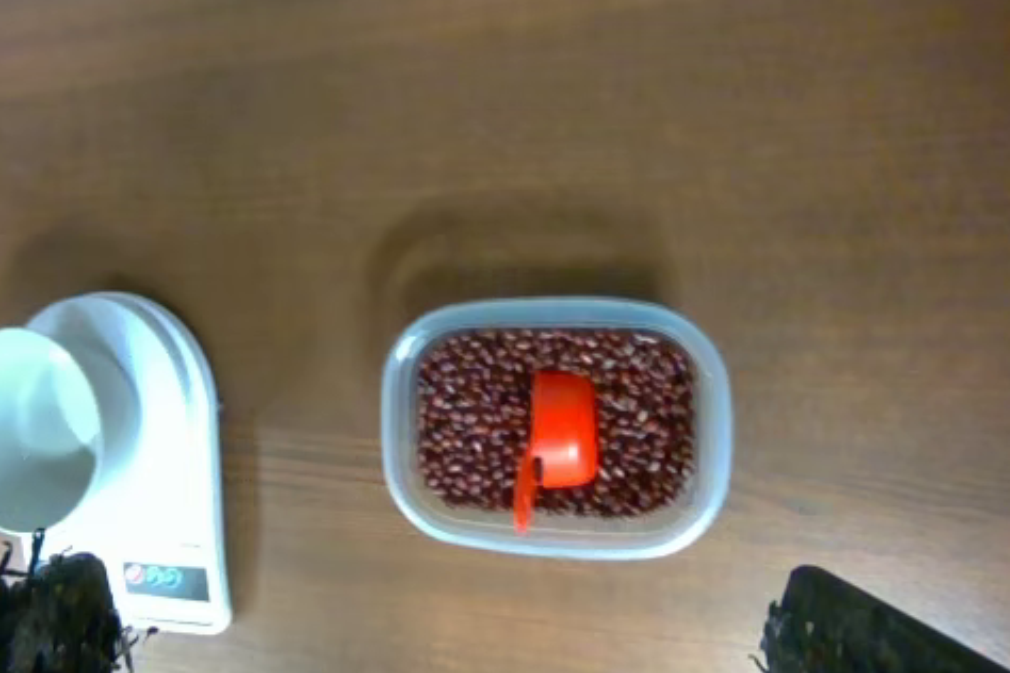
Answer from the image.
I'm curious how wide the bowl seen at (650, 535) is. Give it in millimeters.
161
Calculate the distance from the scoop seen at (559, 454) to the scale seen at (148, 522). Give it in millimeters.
280
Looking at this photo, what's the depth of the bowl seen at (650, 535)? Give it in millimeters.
314
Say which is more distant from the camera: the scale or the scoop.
scale
